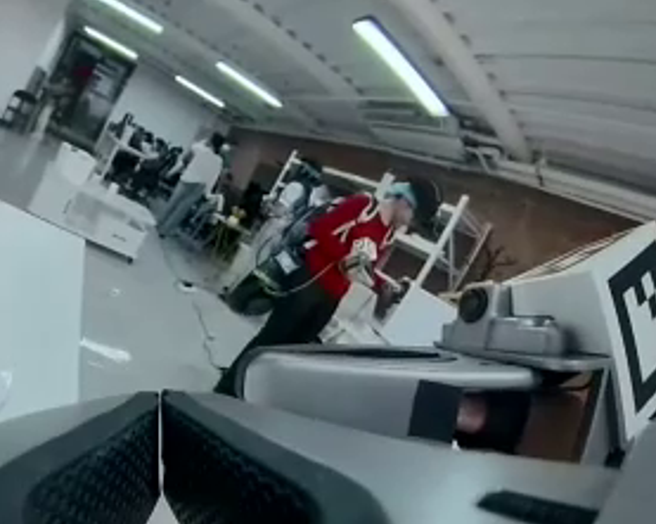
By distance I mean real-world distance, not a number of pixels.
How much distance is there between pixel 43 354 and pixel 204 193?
14.070ft

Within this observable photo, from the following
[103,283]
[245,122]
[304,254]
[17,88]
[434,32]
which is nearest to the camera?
[304,254]

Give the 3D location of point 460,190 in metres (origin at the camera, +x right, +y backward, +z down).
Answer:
(1.487, -4.210, -0.741)

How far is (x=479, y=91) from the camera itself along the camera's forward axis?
2991mm

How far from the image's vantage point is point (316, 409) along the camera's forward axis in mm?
124

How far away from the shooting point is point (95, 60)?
11.476ft

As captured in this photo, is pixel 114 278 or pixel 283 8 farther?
pixel 283 8

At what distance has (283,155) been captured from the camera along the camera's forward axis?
18.350 ft

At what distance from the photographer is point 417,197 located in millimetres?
1679

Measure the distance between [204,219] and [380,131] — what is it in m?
2.54

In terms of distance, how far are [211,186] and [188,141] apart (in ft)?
3.20

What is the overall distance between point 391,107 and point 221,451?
4.73 metres

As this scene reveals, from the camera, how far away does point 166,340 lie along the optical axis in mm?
2011

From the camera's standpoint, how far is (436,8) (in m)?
2.43

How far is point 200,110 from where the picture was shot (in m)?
4.57

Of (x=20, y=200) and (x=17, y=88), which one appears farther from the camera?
(x=17, y=88)

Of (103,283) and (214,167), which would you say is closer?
(103,283)

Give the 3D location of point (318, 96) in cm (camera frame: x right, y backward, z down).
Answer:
(-1.1, -472.0, -220.7)

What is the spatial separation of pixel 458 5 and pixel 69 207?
3255 mm

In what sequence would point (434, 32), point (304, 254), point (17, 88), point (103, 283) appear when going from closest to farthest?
point (304, 254) → point (103, 283) → point (434, 32) → point (17, 88)

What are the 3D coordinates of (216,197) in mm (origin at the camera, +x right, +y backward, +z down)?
(-1363, -4380, -807)

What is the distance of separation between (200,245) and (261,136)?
2315 millimetres

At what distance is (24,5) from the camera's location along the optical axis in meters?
2.83
